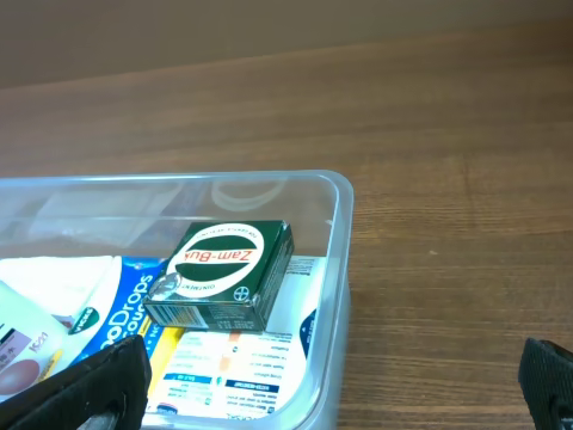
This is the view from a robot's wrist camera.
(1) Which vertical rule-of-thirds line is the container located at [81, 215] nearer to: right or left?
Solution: left
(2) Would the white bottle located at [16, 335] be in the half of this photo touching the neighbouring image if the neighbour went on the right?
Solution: no
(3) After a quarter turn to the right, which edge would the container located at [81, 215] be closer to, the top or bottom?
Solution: top
